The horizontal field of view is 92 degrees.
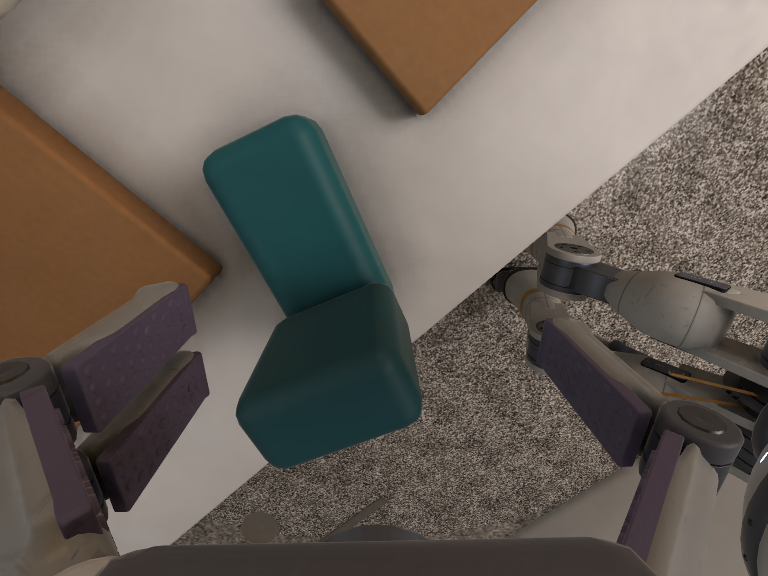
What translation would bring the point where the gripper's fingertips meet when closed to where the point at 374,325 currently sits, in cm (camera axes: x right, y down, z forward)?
(-0.1, 0.1, 6.1)

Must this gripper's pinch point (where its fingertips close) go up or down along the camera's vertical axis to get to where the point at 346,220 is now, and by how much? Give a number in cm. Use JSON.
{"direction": "up", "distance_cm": 6.3}

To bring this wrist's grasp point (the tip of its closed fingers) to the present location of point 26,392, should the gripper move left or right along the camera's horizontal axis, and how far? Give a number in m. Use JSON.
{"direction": "left", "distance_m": 0.063}

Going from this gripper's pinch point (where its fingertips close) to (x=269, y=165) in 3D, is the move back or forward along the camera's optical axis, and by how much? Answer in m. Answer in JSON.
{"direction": "forward", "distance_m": 0.095}

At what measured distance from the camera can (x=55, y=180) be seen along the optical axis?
0.254 meters

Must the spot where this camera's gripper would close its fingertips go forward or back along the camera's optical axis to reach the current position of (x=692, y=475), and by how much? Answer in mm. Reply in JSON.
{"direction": "back", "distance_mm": 61}

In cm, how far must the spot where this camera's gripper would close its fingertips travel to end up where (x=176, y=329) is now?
6.3

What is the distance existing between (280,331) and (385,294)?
72 mm

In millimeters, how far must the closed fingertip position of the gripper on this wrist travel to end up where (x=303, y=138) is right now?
149

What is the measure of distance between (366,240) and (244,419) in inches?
5.45

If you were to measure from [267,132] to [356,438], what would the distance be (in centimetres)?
18.2

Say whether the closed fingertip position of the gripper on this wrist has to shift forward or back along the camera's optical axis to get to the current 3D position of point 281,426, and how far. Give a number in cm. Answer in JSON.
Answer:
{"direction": "forward", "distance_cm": 4.6}

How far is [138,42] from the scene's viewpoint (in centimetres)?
25.0

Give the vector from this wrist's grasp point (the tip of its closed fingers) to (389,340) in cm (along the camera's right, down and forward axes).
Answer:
(0.7, 0.7, 4.9)

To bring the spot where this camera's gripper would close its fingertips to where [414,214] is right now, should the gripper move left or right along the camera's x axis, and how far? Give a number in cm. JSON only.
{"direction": "right", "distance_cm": 2.9}

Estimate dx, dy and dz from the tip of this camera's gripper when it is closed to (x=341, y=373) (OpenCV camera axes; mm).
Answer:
(-16, 21, 40)

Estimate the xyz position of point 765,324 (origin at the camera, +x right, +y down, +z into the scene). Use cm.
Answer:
(125.5, 12.0, 121.6)

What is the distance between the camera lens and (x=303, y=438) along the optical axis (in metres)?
0.181

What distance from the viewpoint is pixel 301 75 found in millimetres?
261

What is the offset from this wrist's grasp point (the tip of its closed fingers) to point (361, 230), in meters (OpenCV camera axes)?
(-0.012, -0.059, 0.125)
